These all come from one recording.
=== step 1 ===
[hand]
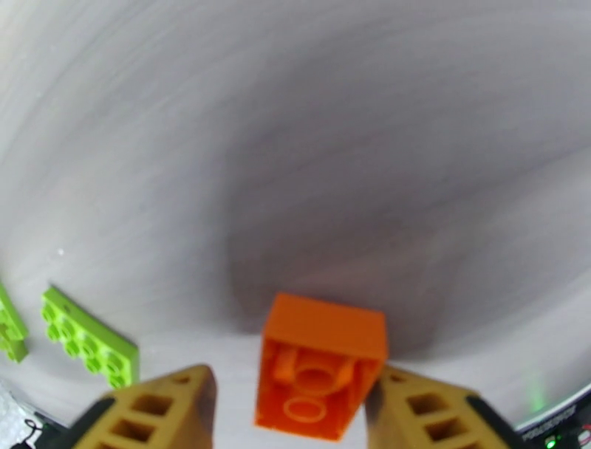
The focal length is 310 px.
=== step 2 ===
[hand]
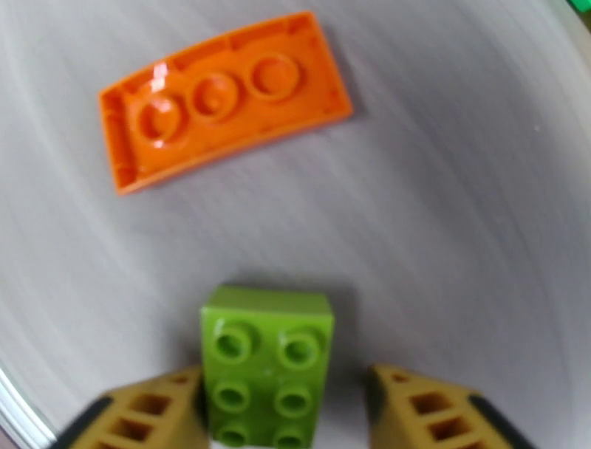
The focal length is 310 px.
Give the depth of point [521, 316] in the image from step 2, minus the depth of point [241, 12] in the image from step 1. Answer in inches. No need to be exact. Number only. 1
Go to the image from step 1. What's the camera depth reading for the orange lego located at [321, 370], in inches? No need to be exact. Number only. 3
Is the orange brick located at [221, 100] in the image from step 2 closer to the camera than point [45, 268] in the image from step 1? yes
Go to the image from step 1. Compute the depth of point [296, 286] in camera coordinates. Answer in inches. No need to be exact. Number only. 4
